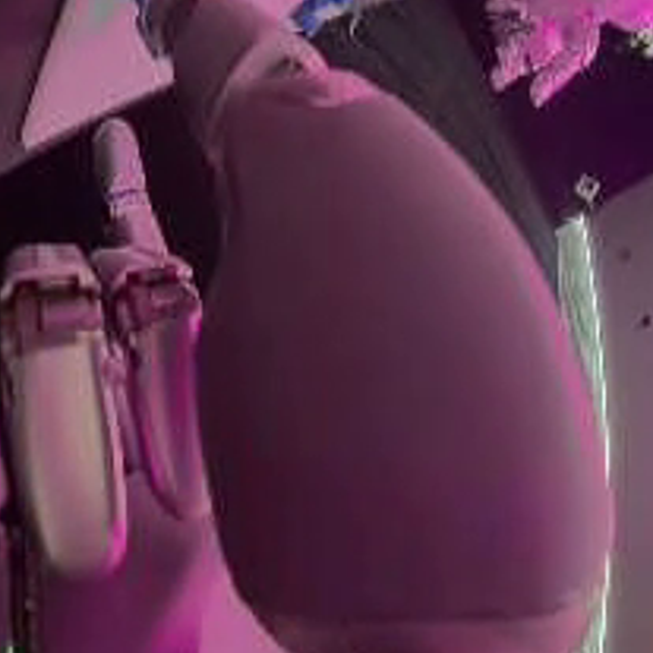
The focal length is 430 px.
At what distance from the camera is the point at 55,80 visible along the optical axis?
0.13 m

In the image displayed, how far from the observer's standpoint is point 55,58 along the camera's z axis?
0.388 feet

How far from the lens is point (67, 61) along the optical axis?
0.413 ft

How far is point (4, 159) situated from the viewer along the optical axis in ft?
0.51
